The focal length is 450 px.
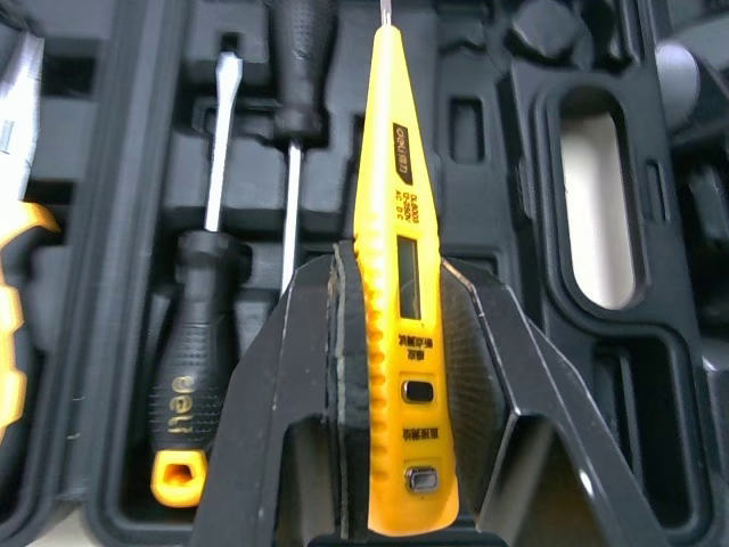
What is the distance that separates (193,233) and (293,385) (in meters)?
0.11

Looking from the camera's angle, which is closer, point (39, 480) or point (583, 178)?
point (39, 480)

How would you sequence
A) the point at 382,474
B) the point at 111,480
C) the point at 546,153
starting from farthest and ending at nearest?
1. the point at 546,153
2. the point at 111,480
3. the point at 382,474

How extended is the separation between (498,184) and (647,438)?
0.10 meters

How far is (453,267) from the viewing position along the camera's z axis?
0.08 meters

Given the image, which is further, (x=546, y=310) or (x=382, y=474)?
(x=546, y=310)

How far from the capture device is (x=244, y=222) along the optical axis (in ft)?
0.51

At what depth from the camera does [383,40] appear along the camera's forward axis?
0.365 ft

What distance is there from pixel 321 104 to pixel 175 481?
0.13 m

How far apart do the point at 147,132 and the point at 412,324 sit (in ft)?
0.41

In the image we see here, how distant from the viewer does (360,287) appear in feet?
0.24

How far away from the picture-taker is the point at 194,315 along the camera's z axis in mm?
142

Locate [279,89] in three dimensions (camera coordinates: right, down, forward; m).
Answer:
(-0.031, -0.067, 0.163)

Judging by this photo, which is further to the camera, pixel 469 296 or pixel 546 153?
pixel 546 153

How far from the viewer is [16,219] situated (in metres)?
0.14

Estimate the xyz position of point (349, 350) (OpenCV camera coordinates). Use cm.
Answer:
(-0.2, 1.1, 6.3)

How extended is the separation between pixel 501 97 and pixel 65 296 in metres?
0.17

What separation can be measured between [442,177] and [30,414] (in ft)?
0.50

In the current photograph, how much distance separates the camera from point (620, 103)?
169 mm

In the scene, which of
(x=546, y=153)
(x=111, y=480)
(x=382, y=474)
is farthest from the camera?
(x=546, y=153)

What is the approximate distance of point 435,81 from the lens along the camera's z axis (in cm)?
17.7

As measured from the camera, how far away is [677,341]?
14.7cm

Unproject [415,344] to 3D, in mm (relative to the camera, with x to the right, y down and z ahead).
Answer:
(9, 12, 78)
